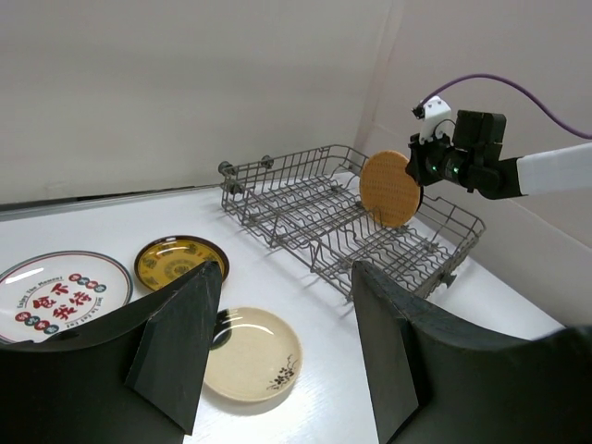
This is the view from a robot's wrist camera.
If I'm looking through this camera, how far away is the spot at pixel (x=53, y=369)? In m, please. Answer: In this image, the depth of the spot at pixel (x=53, y=369) is roughly 0.049 metres.
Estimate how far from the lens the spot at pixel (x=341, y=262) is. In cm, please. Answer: Relative to the camera, the spot at pixel (x=341, y=262) sits at a depth of 71.8 centimetres.
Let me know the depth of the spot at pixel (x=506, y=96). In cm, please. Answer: Seen from the camera, the spot at pixel (x=506, y=96) lies at a depth of 76.3 centimetres.
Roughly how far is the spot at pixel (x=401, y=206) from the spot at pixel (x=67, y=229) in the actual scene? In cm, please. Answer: The real-world distance between the spot at pixel (x=401, y=206) and the spot at pixel (x=67, y=229) is approximately 67.6 centimetres.
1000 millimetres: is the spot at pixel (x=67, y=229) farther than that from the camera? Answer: nope
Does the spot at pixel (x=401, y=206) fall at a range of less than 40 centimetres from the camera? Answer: nope
